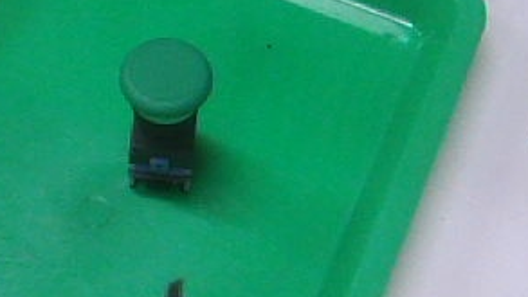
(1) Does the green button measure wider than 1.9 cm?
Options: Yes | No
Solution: Yes
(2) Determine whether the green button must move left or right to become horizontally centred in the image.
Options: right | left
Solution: right
